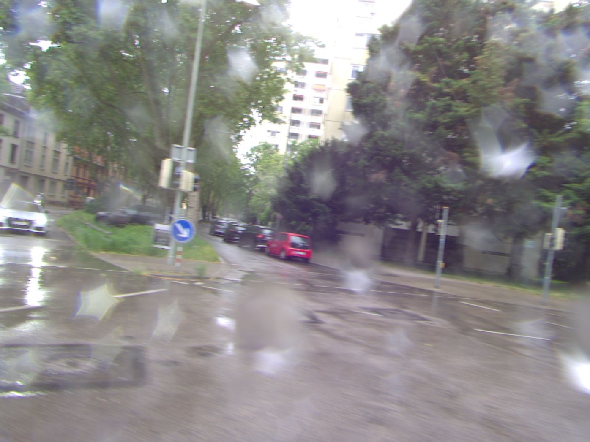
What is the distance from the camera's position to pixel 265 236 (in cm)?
2676

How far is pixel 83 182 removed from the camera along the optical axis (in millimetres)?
80214

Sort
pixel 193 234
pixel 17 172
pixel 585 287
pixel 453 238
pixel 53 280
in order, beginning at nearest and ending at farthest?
pixel 53 280
pixel 193 234
pixel 585 287
pixel 453 238
pixel 17 172

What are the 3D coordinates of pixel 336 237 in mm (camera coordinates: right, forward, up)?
(3418, 33847, -1331)

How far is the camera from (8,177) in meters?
56.9

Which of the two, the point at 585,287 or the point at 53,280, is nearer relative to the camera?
the point at 53,280

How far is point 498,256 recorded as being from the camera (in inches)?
1380

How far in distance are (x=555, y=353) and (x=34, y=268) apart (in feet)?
36.4

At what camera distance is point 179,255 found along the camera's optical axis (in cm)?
1143

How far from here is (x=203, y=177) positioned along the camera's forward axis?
37.8 feet

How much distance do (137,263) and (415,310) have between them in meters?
7.21

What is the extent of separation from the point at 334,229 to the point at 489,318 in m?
23.0

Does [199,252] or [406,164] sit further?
[406,164]

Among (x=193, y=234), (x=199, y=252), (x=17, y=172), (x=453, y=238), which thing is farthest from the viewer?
(x=17, y=172)

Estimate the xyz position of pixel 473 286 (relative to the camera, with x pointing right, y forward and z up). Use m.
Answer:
(8.61, 19.37, -3.06)

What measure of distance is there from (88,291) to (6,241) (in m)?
6.49

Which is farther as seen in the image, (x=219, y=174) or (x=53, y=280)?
(x=219, y=174)

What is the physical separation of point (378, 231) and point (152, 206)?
27.9 metres

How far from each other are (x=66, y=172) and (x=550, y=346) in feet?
261

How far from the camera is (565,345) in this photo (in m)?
8.02

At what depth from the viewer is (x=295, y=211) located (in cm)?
3042

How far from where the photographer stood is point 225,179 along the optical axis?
11563 millimetres

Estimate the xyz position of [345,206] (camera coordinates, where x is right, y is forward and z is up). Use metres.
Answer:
(3.85, 31.51, 1.04)
